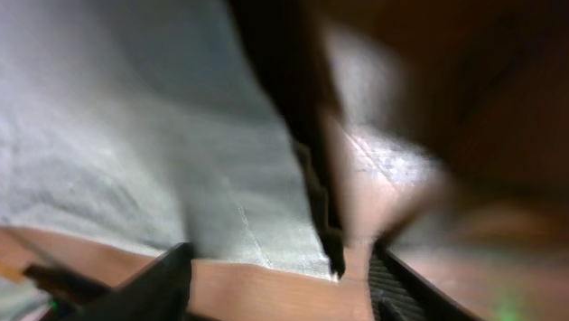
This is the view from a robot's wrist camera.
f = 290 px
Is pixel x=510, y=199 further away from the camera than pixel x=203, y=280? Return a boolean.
false
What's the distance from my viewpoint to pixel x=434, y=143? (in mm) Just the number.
63
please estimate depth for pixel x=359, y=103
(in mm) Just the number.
62
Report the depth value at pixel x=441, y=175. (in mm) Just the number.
67
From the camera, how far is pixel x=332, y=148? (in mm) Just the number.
72
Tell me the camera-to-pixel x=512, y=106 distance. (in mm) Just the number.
52
